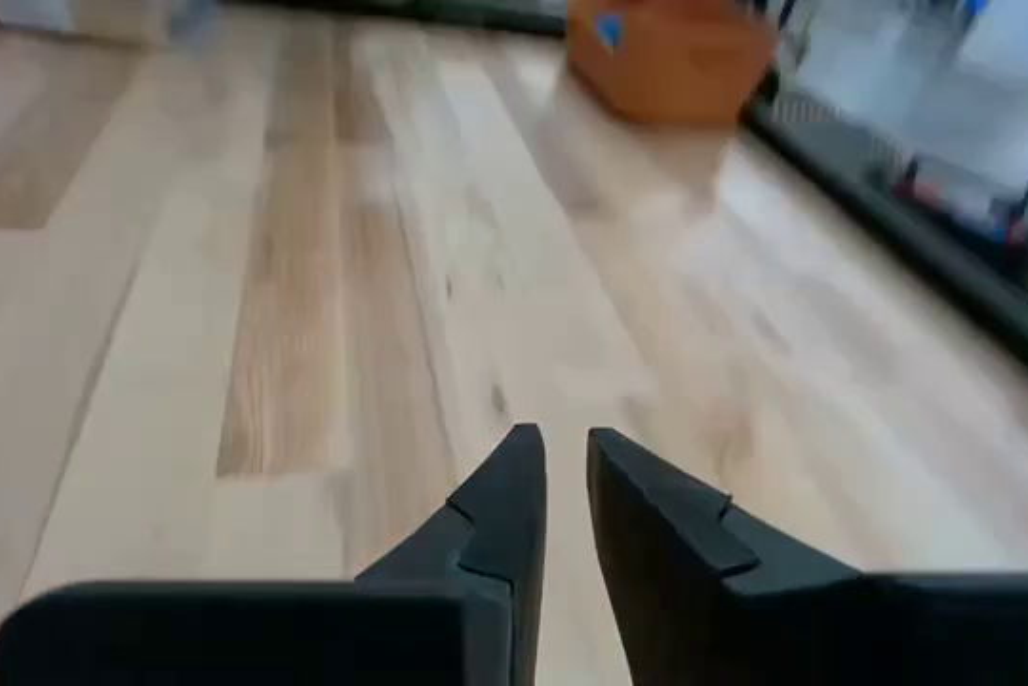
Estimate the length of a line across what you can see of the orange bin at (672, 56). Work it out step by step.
Real size ≈ 17.8 cm
Edge pixels: (572, 62), (770, 62)
Apparent size = 770 − 572 = 198 px
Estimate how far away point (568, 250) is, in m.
0.351
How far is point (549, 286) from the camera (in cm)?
32.1
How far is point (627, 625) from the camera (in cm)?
8.5
